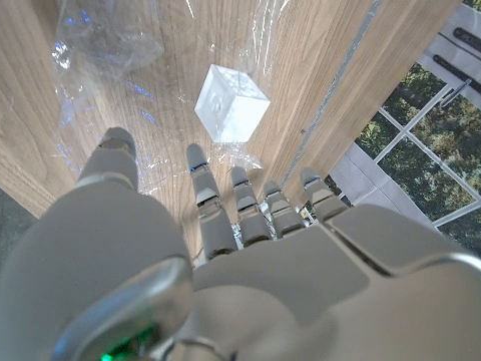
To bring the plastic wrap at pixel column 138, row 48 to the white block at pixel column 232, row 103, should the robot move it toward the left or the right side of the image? right
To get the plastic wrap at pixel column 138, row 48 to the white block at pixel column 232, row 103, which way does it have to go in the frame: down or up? down
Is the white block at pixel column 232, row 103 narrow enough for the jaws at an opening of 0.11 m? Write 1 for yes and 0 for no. 1
